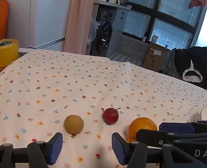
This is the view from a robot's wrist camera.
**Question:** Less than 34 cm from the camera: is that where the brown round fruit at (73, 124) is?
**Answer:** yep

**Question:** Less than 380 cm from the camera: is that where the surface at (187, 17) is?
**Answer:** yep

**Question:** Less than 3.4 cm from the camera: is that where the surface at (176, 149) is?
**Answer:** nope

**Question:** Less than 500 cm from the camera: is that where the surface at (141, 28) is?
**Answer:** yep

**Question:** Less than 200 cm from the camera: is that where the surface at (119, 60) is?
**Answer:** nope

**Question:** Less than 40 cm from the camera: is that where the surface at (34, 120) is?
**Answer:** yep

